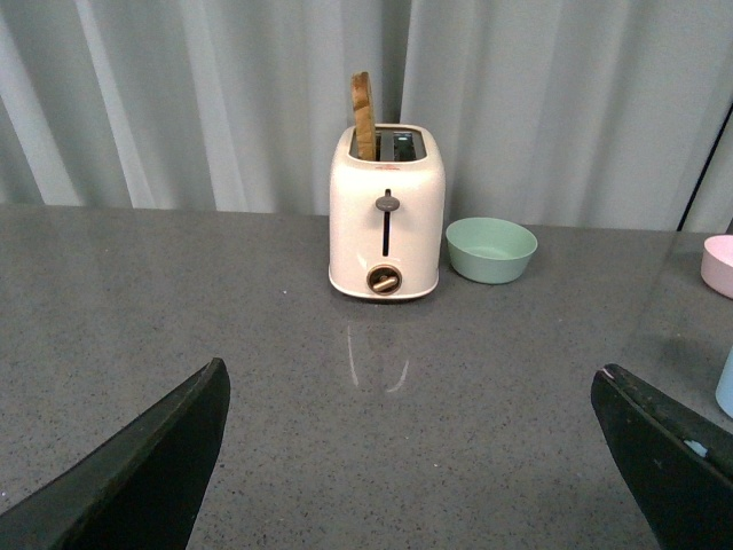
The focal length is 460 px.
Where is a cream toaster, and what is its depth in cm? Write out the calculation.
Location: (387, 199)
Opposite edges: (329, 211), (442, 212)
Size in pixels = √((442 - 329)² + (212 - 211)²) = 113 px
Actual size ≈ 12.1 cm
Distance from the camera = focal length × actual size / size in pixels = 460 × 12.1 / 113 = 49.3 cm
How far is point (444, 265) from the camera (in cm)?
64.1
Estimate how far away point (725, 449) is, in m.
0.071
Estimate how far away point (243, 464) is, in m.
0.359
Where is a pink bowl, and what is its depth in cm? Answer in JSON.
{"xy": [716, 269], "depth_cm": 58.3}
